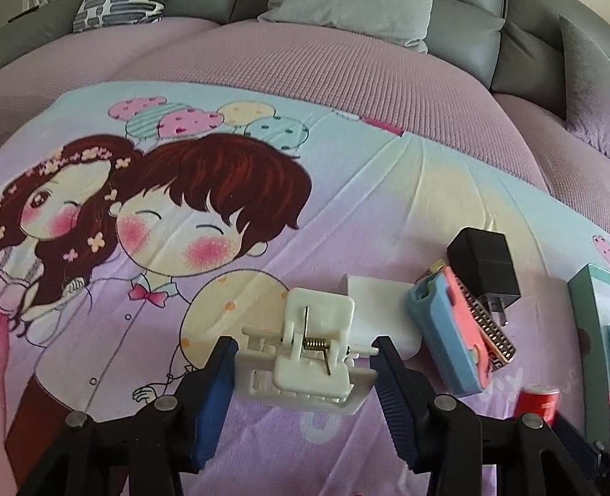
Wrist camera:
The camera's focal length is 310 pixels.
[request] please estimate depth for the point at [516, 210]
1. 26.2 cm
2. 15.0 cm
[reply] 1. 26.2 cm
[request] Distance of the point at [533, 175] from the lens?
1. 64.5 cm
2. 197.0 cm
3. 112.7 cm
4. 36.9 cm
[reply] 4. 36.9 cm
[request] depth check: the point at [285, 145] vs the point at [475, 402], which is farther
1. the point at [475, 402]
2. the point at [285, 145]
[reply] 2. the point at [285, 145]
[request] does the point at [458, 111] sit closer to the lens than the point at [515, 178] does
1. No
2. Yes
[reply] 1. No
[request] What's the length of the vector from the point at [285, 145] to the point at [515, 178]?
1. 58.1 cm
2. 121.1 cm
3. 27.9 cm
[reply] 3. 27.9 cm
